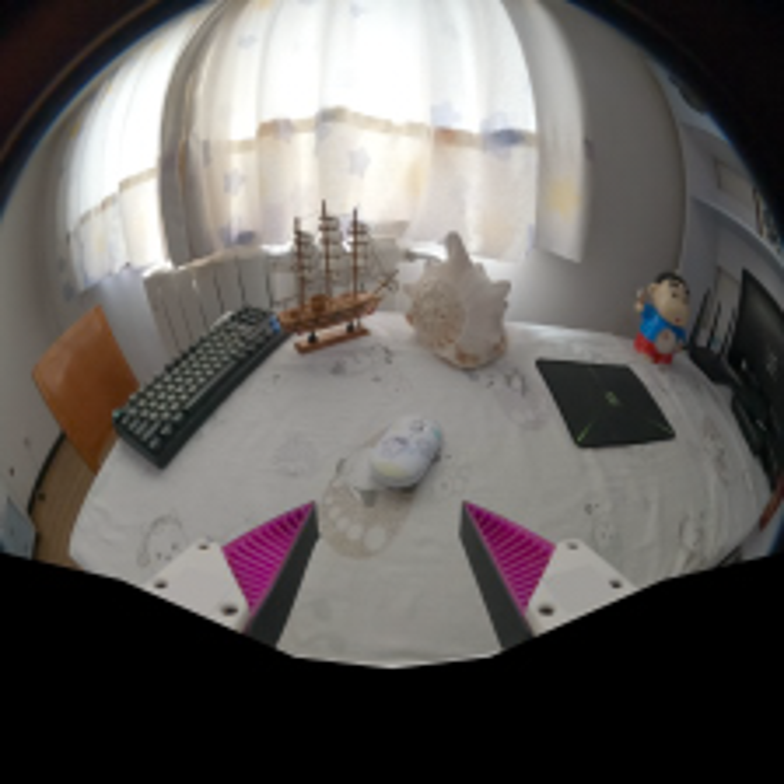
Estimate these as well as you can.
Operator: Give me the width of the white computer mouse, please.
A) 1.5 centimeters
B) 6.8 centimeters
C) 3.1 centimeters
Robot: B) 6.8 centimeters
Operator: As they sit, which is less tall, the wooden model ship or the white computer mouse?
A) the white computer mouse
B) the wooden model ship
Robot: A) the white computer mouse
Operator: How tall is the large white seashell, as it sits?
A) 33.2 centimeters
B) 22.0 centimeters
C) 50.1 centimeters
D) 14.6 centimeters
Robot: D) 14.6 centimeters
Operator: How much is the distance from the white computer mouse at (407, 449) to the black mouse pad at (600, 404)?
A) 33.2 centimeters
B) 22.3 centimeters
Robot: A) 33.2 centimeters
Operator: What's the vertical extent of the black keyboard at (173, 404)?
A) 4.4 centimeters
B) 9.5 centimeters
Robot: A) 4.4 centimeters
